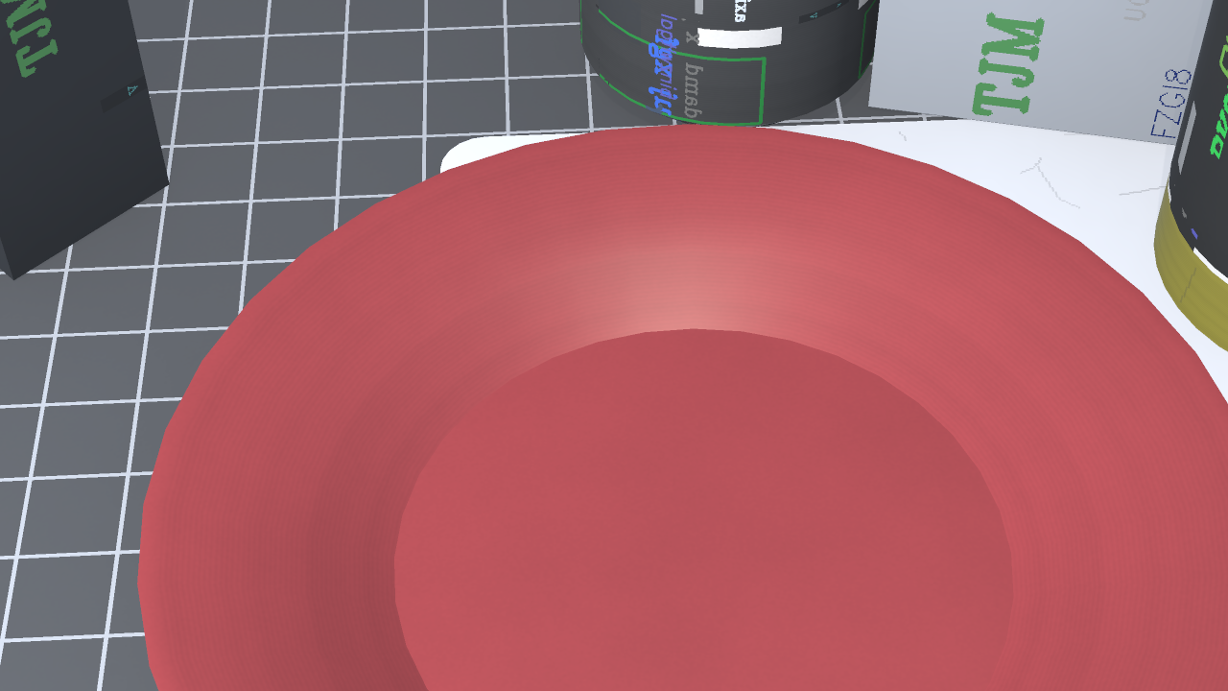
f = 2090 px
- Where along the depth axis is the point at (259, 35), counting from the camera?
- About 0.449 metres.
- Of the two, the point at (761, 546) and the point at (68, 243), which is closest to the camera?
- The point at (761, 546).
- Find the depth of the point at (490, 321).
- About 0.380 metres.
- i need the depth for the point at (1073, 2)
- About 0.401 metres.
